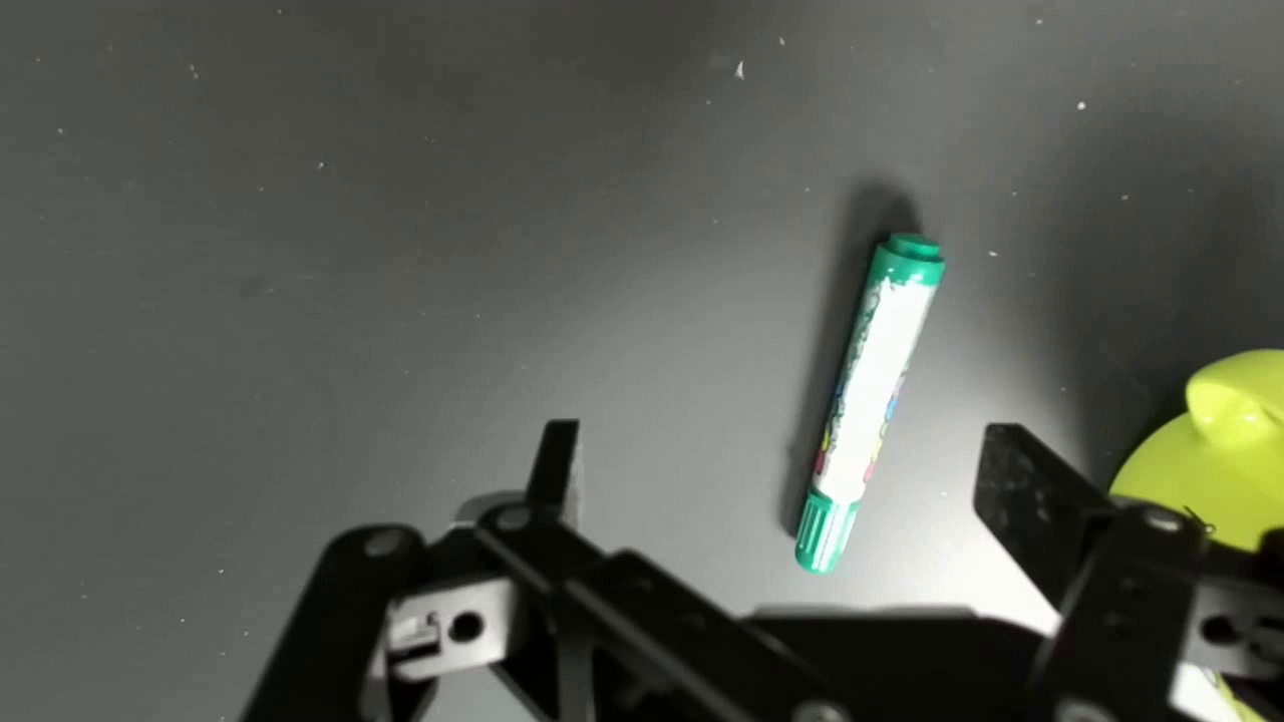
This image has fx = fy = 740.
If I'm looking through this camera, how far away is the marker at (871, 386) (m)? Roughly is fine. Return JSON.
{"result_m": 0.22}
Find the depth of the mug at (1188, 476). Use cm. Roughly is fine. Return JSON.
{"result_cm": 22}
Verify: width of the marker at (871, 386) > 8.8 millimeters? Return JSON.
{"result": true}
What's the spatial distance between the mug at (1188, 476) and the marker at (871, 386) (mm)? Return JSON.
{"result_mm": 96}
